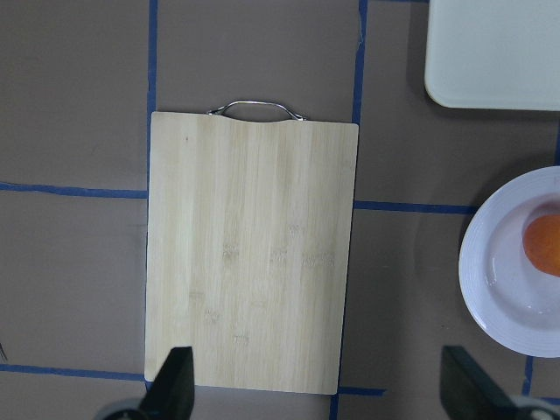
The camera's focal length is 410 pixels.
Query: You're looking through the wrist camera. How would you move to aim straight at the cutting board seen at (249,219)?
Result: left 2.1 in / up 0.4 in
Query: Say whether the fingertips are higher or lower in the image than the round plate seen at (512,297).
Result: lower
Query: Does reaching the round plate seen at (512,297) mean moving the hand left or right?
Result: right
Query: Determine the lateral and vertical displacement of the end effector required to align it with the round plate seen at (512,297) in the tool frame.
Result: right 10.3 in / down 3.2 in
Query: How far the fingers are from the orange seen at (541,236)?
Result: 15.3 in
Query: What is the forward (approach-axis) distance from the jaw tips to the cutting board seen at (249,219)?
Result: 13.0 in
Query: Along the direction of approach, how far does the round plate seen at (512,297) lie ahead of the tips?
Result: 12.6 in
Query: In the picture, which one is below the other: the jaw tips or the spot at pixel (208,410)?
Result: the spot at pixel (208,410)
